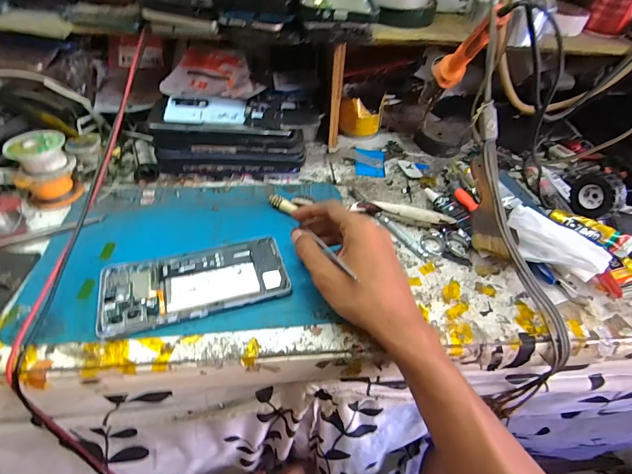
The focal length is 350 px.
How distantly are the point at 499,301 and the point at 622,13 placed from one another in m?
0.443

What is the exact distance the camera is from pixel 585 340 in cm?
30.3

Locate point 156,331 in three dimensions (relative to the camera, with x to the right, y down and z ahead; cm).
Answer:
(-12.8, 7.7, 28.5)

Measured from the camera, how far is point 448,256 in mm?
363

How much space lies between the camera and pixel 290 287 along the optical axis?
0.316 meters

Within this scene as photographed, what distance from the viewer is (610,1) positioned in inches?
18.21

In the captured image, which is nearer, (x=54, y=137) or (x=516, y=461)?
(x=516, y=461)

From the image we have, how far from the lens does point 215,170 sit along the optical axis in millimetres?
442

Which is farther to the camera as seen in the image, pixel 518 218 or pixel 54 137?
pixel 54 137

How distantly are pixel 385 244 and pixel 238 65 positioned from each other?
0.358m

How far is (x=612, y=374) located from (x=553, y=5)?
426 mm

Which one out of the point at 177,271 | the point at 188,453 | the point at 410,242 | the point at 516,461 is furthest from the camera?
the point at 188,453

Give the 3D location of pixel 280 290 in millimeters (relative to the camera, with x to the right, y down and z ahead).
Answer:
(-32, 48, 314)

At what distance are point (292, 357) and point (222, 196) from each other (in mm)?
217

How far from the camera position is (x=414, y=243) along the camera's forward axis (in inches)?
14.44

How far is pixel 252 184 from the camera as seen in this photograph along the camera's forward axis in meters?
0.436

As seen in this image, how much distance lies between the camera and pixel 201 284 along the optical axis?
1.025 ft

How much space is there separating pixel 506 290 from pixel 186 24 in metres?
0.415

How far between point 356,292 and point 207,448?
1.010 ft

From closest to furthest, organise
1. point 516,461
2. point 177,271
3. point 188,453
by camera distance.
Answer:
point 516,461
point 177,271
point 188,453

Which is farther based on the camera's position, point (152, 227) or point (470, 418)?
point (152, 227)

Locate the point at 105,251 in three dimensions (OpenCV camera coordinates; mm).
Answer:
(-204, 15, 345)

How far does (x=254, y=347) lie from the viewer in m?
0.281
